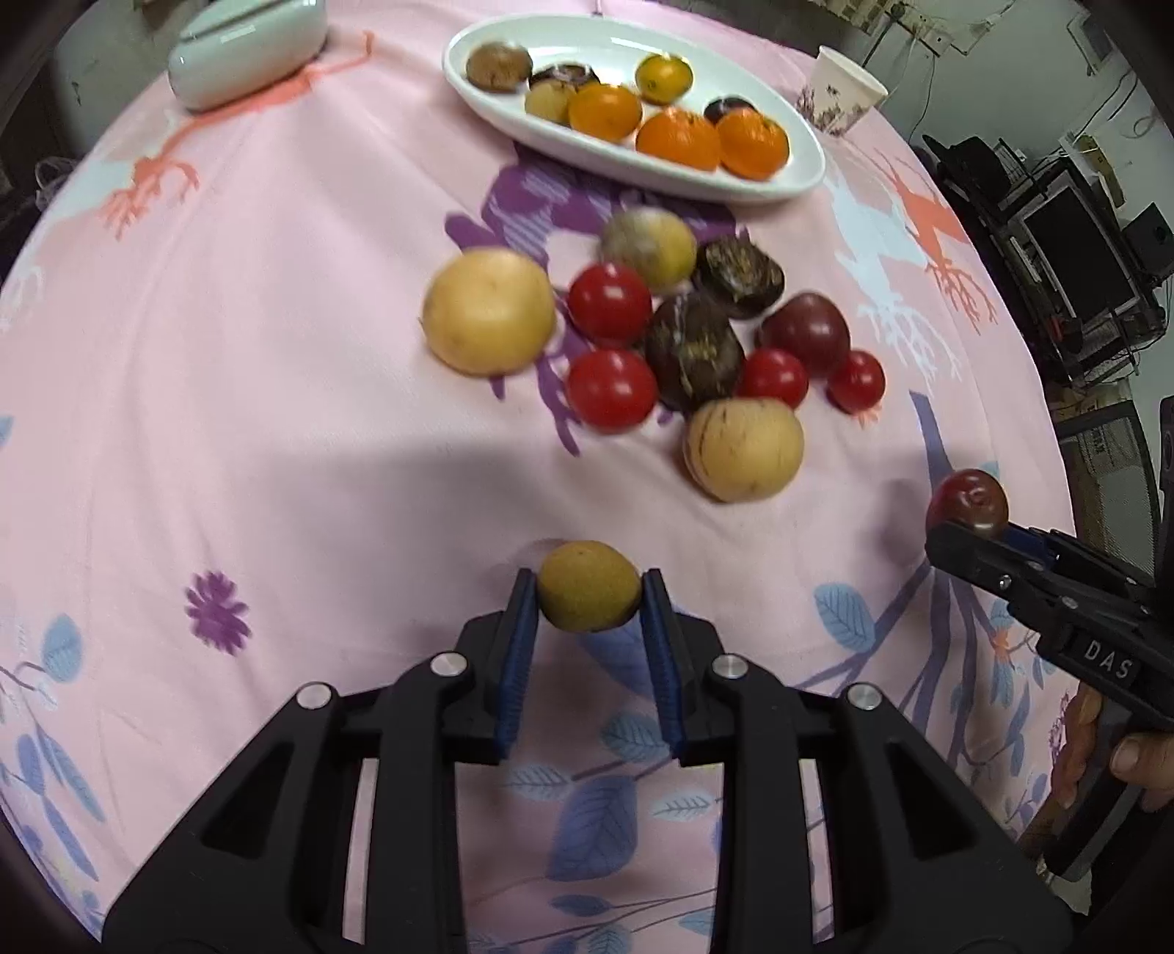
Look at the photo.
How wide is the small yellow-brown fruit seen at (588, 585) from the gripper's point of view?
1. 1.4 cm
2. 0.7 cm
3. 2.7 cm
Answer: 3
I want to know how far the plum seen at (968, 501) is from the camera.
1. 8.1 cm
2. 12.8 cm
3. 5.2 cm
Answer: 2
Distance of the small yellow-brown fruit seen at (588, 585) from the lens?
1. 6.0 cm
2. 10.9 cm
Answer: 2
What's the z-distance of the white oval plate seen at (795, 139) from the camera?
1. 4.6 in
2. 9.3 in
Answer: 2
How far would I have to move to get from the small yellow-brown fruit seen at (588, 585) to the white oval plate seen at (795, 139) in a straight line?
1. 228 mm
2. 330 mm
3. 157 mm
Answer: 2
